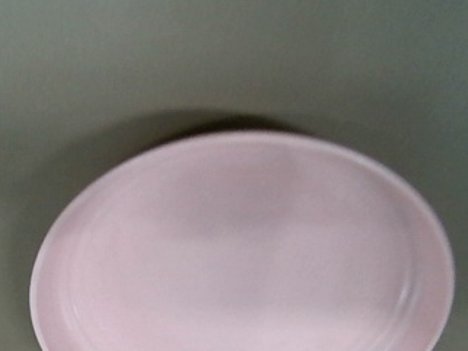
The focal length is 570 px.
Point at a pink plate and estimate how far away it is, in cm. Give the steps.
Location: (242, 284)
Endpoints: (29, 288), (454, 288)
Apparent span = 454 − 29 = 425 px
Actual span ≈ 19.8 cm
Depth = focal length × actual span ÷ apparent span = 570 × 19.8 ÷ 425 = 26.6 cm
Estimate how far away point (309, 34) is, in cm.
22.0
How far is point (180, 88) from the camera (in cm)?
23.2
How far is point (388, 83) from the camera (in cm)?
23.2
